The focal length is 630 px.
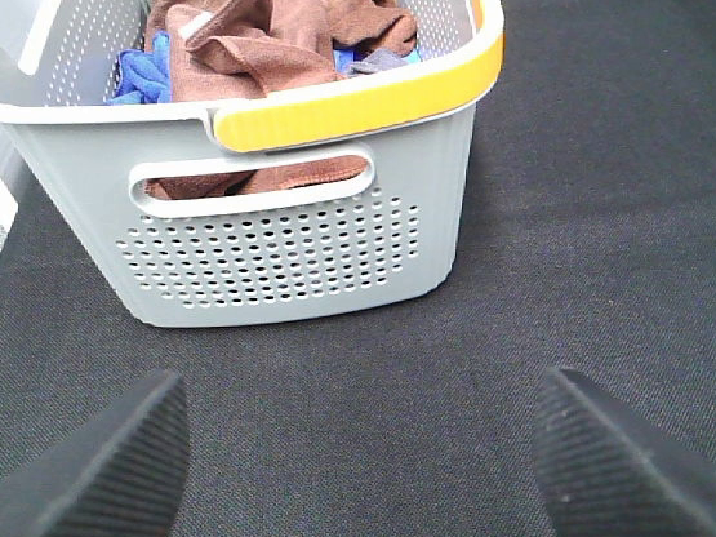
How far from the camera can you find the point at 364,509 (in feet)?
1.140

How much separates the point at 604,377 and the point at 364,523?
16.6 centimetres

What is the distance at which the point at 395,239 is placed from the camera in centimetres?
37.0

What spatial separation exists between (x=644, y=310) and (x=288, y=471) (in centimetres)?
24.5

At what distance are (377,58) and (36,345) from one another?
1.079ft

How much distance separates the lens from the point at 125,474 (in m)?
0.093

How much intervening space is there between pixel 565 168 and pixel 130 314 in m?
0.343

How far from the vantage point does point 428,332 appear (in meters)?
0.415

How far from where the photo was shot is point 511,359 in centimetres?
39.8

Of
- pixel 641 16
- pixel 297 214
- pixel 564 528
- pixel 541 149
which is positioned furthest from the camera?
pixel 641 16

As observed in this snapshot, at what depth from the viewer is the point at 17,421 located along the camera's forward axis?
1.294 ft

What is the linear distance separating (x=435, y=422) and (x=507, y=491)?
0.053 m

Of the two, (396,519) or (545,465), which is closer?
(545,465)

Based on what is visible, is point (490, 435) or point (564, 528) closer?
point (564, 528)

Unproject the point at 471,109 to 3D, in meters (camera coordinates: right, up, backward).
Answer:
(0.057, 0.081, -0.320)

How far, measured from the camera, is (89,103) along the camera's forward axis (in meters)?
0.445

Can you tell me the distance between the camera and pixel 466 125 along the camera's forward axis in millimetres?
327

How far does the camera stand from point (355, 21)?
53.0cm

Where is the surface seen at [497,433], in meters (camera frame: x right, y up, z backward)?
(0.080, -0.094, -0.369)

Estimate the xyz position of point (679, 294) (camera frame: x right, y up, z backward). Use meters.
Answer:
(0.209, -0.017, -0.419)

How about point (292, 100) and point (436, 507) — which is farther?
point (436, 507)

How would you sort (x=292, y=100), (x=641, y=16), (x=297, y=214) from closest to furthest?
(x=292, y=100) → (x=297, y=214) → (x=641, y=16)

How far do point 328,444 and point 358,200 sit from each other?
143mm
